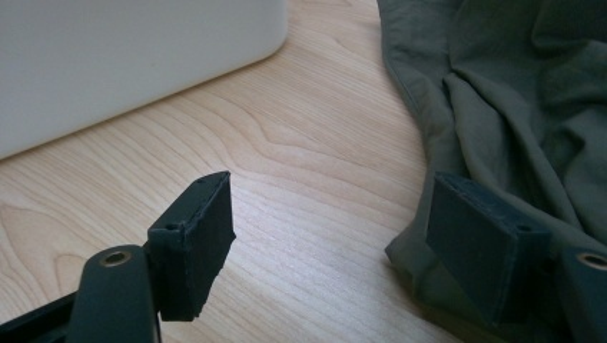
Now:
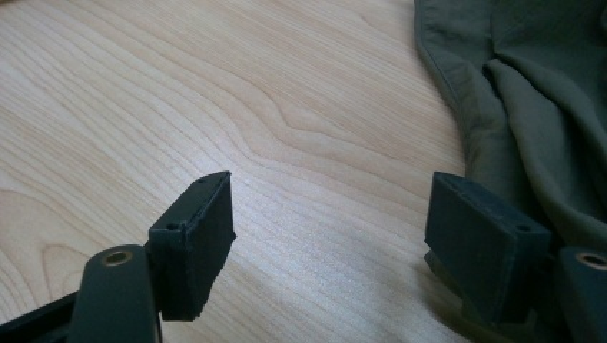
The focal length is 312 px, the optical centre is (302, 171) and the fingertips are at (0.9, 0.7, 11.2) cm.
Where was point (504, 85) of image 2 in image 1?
[455, 96]
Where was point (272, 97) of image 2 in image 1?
[255, 116]
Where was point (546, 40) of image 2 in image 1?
[492, 55]
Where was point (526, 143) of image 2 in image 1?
[468, 145]
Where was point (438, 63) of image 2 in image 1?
[402, 79]
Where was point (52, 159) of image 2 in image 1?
[62, 180]
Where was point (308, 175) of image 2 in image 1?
[285, 183]
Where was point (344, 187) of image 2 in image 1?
[317, 193]
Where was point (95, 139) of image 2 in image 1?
[99, 161]
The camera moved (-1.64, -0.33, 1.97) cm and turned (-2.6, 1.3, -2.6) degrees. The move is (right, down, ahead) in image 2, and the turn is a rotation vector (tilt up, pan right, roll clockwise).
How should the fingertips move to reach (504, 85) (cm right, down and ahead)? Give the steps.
Same point in image 1: (455, 96)
Lens distortion: small
With the camera's turn undone = (455, 96) rotated by (2.6, -1.3, 2.6) degrees = (452, 89)
Disparity in x = 452 − 504 = -52 px
Pixels from centre = 452 − 302 = 150 px
Depth = (focal length × move right − pixels from centre × move ahead) / disparity = (312 × (-1.64) − 150 × 1.97) / (-52) = (-511.68 − 295.5) / (-52) = -807.18 / (-52) = 15.5 cm
Right of the camera = (x − centre x) × depth / focal length = (504 − 302) × 15.5 / 312 = 10.0 cm
Down from the camera = (y − centre y) × depth / focal length = (85 − 171) × 15.5 / 312 = -4.3 cm
Offset = (right, down, depth) − fingertips = (10.0, -4.3, 15.5) − (0.9, 0.7, 11.2) = (9.1, -5.0, 4.3) cm
Would the fingertips close on that exact spot? no
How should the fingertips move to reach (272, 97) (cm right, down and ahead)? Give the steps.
Same point in image 1: (255, 116)
Lens distortion: small
With the camera's turn undone = (255, 116) rotated by (2.6, -1.3, 2.6) degrees = (250, 99)
Disparity in x = 250 − 272 = -22 px
Pixels from centre = 250 − 302 = -52 px
Depth = (focal length × move right − pixels from centre × move ahead) / disparity = (312 × (-1.64) − (-52) × 1.97) / (-22) = (-511.68 − (-102.44)) / (-22) = -409.24 / (-22) = 18.6 cm
Right of the camera = (x − centre x) × depth / focal length = (272 − 302) × 18.6 / 312 = -1.8 cm
Down from the camera = (y − centre y) × depth / focal length = (97 − 171) × 18.6 / 312 = -4.4 cm
Offset = (right, down, depth) − fingertips = (-1.8, -4.4, 18.6) − (0.9, 0.7, 11.2) = (-2.7, -5.1, 7.4) cm
Would the fingertips close on that exact spot? no
